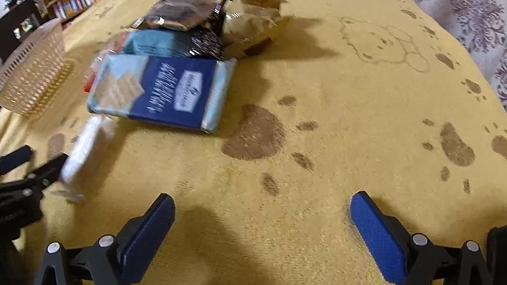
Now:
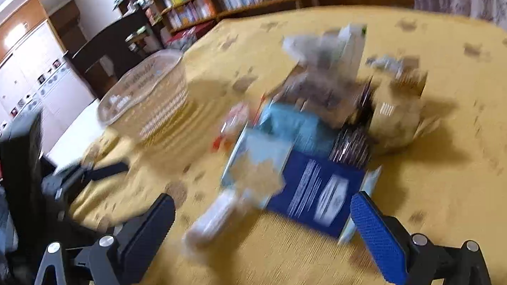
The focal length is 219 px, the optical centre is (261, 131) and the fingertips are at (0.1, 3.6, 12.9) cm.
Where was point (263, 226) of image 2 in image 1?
[131, 141]
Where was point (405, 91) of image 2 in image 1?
[258, 3]
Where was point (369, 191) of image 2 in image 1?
[224, 81]
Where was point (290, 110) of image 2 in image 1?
[147, 30]
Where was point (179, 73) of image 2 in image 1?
[56, 36]
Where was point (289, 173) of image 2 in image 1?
[146, 78]
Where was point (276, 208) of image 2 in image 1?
[138, 112]
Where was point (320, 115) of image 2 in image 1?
[174, 27]
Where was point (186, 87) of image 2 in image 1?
[63, 53]
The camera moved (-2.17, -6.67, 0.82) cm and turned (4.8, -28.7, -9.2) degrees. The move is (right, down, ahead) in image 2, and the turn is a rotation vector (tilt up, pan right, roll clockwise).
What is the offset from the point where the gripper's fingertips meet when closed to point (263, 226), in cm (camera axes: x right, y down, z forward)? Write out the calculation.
Match in image 1: (131, 141)
Lens distortion: too large to triangulate
Depth ≈ 17.2 cm
Right of the camera ≈ 0.1 cm
Down from the camera ≈ 8.0 cm
From the fingertips = (right, down, depth) - fingertips = (0.1, 8.0, 17.2) - (0.1, 3.6, 12.9) = (0.0, 4.4, 4.3) cm
Between the fingers? no
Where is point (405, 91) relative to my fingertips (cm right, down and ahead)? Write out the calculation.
Match in image 1: (258, 3)
Lens distortion: too large to triangulate
Depth ≈ 16.3 cm
Right of the camera ≈ 12.9 cm
Down from the camera ≈ -3.7 cm
From the fingertips = (right, down, depth) - fingertips = (12.9, -3.7, 16.3) - (0.1, 3.6, 12.9) = (12.8, -7.3, 3.4) cm
Between the fingers? no
